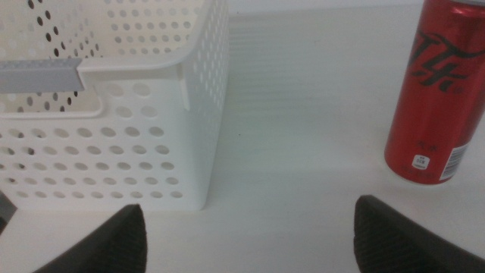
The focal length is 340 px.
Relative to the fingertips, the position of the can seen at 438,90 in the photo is higher.
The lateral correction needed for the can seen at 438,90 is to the right.
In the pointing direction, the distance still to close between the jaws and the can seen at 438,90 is 11.5 cm.
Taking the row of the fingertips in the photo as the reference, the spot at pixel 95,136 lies above it.
